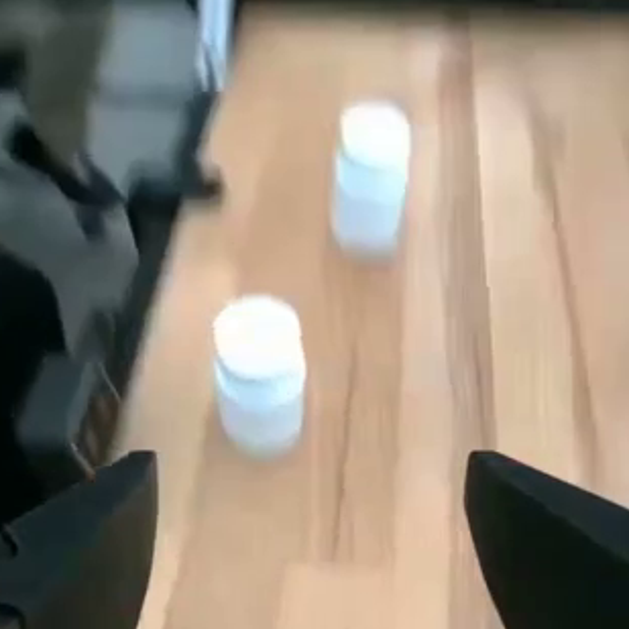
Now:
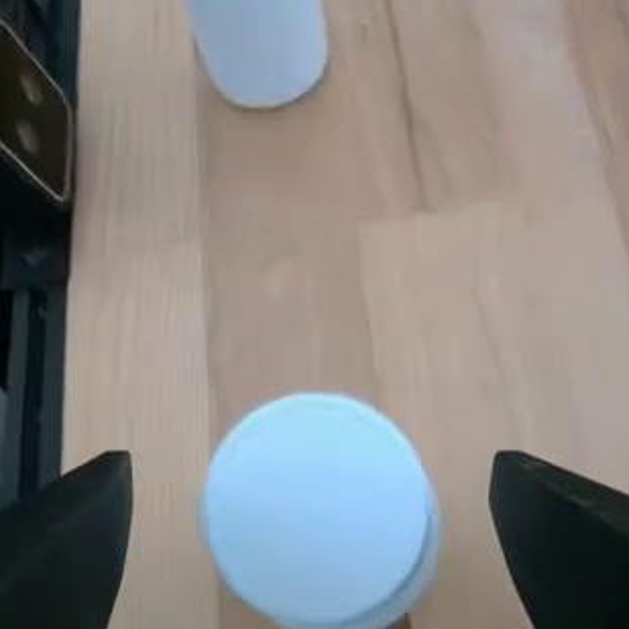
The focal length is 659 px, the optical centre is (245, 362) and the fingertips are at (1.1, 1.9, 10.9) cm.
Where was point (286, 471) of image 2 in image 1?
out of view
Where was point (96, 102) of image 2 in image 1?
[143, 408]
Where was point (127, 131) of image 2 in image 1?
[155, 436]
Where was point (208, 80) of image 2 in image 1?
[218, 419]
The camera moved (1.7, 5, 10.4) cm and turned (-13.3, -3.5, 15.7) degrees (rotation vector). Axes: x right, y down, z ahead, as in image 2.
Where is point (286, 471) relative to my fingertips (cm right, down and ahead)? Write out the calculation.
In image 1: out of view, so can't triangulate
Estimated depth: about 9.9 cm
Right of the camera = (x - centre x) * depth / focal length = (286 - 245) * 9.9 / 659 = 0.6 cm
Down from the camera = (y - centre y) * depth / focal length = (471 - 362) * 9.9 / 659 = 1.6 cm
Offset = (right, down, depth) - fingertips = (0.6, 1.6, 9.9) - (1.1, 1.9, 10.9) = (-0.5, -0.3, -1.0) cm
Between the fingers? yes
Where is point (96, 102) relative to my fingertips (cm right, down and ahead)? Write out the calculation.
In image 1: (143, 408)
Lens distortion: small
Without the rotation = (143, 408) rotated by (13.3, 3.5, -15.7) degrees = (178, 277)
Parallax in y = 277 - 102 = 175 px
Pixels from centre = 277 - 362 = -85 px
Depth = (focal length * move down - pixels from centre * move ahead) / parallax = (659 * 5 - (-85) * 10.4) / 175 = (3295 - (-884)) / 175 = 4179 / 175 = 23.9 cm
Right of the camera = (x - centre x) * depth / focal length = (96 - 245) * 23.9 / 659 = -5.4 cm
Down from the camera = (y - centre y) * depth / focal length = (102 - 362) * 23.9 / 659 = -9.4 cm
Offset = (right, down, depth) - fingertips = (-5.4, -9.4, 23.9) - (1.1, 1.9, 10.9) = (-6.5, -11.3, 13.0) cm
Between the fingers? no
